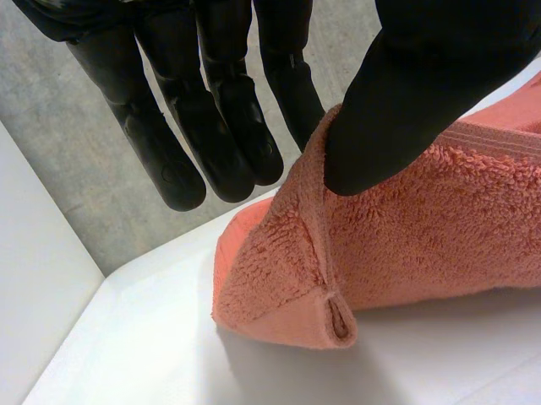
Question: How far from the camera would you say the point at [177, 262] is, in m? Roughly is fine. Format: JSON
Answer: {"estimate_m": 0.50}

Question: What's the 3D distance the point at [30, 70] to the point at [73, 120], in m? Roughly is fine. Format: JSON
Answer: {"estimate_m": 0.10}

Question: What distance separates the point at [16, 147] from the point at [177, 262], in m? Roughly is fine. Format: JSON
Answer: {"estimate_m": 0.35}

